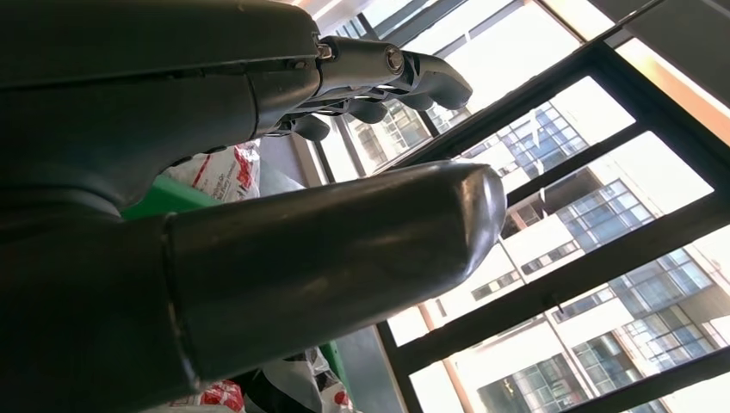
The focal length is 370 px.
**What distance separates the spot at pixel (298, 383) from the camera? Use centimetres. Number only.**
29.8

